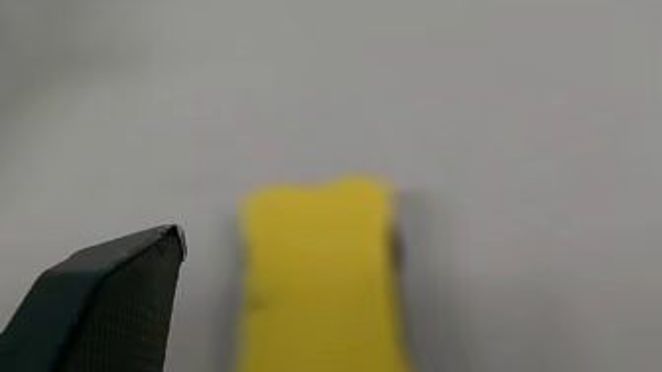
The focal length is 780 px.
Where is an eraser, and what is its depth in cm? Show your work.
Position in the image: (320, 331)
Edges: (238, 344), (404, 330)
Span in the image = sqrt((404 - 238)^2 + (344 - 330)^2) = 167 px
True span: about 3.1 cm
Depth = focal length * true span / span in the image = 780 * 3.1 / 167 = 14.5 cm
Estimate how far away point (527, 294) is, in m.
0.159
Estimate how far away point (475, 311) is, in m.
0.159
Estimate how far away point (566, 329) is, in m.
0.152
